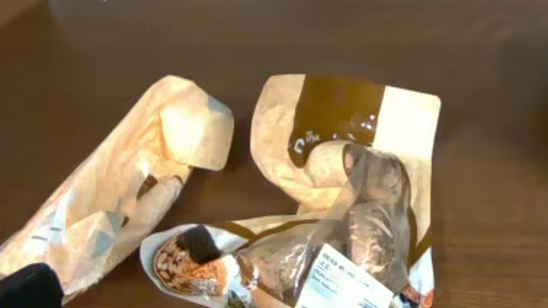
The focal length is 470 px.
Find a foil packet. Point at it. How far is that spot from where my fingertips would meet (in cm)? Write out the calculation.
Where the fingertips would meet: at (323, 290), depth ≈ 9.5 cm
Foil packet: at (176, 141), depth ≈ 33.3 cm
Ahead = object depth − fingertip depth = 33.3 − 9.5 = 23.8 cm
Right of the fingertips ≈ -10.6 cm
Down from the fingertips ≈ -2.1 cm
Distance = √(ahead² + right² + down²) = √(23.8² + (-10.6)² + (-2.1)²) = 26.1 cm
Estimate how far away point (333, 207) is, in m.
0.26
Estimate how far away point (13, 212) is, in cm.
34.0
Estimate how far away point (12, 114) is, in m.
0.45
